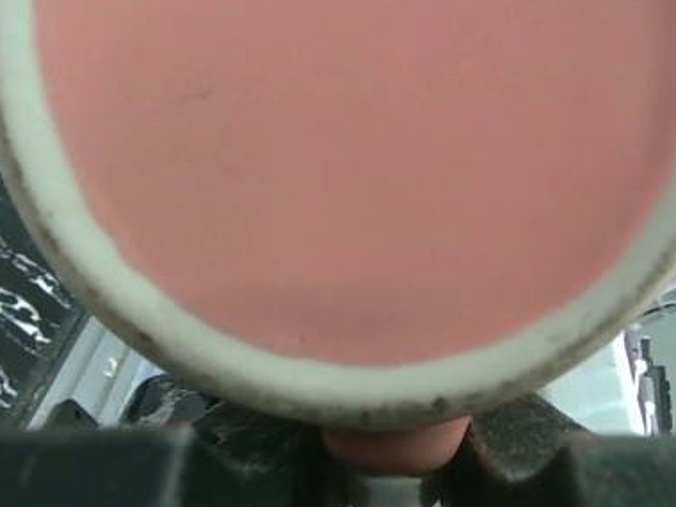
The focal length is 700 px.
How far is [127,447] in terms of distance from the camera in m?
0.04

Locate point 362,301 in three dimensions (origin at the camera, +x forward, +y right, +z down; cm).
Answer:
(6.1, 0.2, 0.4)

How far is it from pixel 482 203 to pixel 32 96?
40mm

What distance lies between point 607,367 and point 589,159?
346mm

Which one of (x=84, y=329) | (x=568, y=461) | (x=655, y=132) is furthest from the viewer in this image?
(x=84, y=329)

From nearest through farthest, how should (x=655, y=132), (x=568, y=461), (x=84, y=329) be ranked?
(x=568, y=461), (x=655, y=132), (x=84, y=329)

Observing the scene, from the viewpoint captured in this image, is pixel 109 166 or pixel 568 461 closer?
pixel 568 461

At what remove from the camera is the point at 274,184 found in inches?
2.39

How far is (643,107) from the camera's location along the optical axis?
5.4 centimetres

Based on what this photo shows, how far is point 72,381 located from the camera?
56.7 centimetres

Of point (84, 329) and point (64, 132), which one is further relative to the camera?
point (84, 329)

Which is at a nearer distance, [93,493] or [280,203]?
[93,493]

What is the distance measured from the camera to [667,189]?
2.18 inches

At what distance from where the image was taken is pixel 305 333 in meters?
0.06

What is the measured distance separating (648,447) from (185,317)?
4.1 cm

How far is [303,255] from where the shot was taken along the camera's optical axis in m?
0.06

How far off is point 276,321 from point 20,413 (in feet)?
1.65

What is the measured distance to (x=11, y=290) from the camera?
0.56 meters

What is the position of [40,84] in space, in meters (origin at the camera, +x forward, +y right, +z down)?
(0.062, -0.026, -0.015)

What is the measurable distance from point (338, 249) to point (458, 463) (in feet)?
0.07

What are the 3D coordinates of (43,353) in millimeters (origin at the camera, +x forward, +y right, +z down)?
(554, -222, 75)

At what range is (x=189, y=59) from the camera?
61 mm

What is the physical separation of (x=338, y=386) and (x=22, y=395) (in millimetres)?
513
